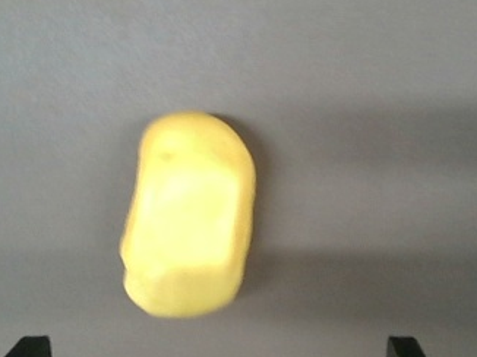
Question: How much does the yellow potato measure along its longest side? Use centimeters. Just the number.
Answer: 8.4

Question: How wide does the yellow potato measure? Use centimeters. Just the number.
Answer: 4.9

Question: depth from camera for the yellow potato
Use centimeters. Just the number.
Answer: 22.4

